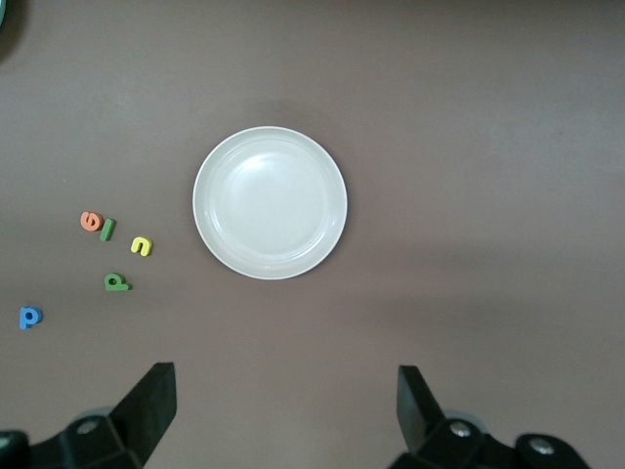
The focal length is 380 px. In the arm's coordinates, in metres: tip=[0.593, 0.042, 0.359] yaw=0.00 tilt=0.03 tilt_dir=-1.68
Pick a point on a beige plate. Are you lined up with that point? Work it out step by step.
Beige plate: at (270, 203)
Where the gripper would land: (305, 240)
Offset right in the picture ~ -0.047 m
Offset up in the picture ~ 0.051 m
Picture right, in the arm's axes = (cos(yaw), sin(yaw)) = (cos(0.00), sin(0.00)) = (1.000, 0.000)
Picture up, in the arm's axes = (-sin(yaw), cos(yaw)) = (0.000, 1.000)
Move = offset right * picture right + offset up * picture up = -0.047 * (1.000, 0.000) + 0.051 * (0.000, 1.000) = (-0.047, 0.051) m
Target = tip + move = (0.593, 0.042) + (-0.047, 0.051) = (0.546, 0.093) m
Length of the move = sqrt((-0.047)**2 + 0.051**2) = 0.069 m
Lined up (within 0.02 m)? 0.069 >= 0.02, so no
